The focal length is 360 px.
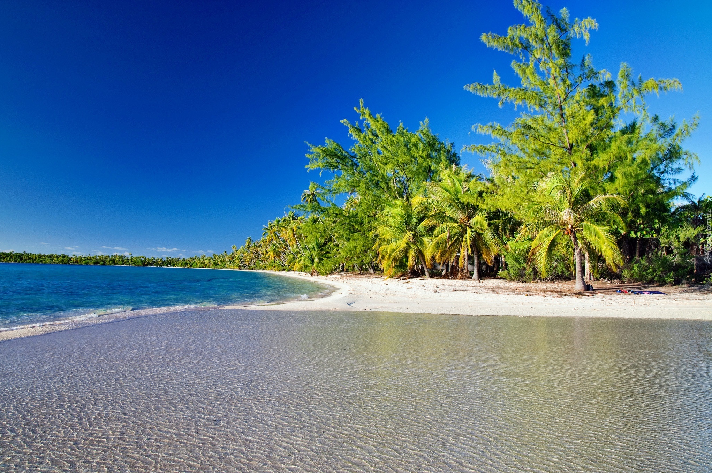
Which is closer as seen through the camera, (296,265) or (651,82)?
(651,82)

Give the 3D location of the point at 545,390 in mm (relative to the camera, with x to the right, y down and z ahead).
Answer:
(1408, 1143, 2680)

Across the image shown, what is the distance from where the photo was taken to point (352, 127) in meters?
26.7

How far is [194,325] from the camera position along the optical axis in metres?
6.29

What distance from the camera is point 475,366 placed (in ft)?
11.0

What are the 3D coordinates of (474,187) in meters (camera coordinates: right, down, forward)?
(6.36, -2.64, 19.37)

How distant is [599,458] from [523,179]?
1421 cm

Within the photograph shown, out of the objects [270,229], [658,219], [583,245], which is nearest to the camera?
[583,245]

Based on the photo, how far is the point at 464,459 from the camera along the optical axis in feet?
5.63

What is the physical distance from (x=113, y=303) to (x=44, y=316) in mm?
3733

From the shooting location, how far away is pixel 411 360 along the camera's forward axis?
3.61m

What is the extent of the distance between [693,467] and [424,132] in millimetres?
25588

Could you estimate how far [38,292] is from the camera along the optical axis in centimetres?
1899

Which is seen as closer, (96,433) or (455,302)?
(96,433)

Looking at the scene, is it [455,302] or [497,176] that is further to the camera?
[497,176]

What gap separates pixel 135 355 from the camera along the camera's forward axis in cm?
399

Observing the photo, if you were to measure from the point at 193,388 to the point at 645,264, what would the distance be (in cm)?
1636

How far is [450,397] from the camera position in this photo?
2.55 meters

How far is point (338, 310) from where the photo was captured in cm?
852

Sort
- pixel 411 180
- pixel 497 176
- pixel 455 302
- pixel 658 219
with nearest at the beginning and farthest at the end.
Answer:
pixel 455 302 → pixel 658 219 → pixel 497 176 → pixel 411 180

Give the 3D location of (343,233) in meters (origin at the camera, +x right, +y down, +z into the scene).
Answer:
(-0.97, -0.26, 28.84)

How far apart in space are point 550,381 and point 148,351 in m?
4.20

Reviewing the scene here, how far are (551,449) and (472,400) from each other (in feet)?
2.31
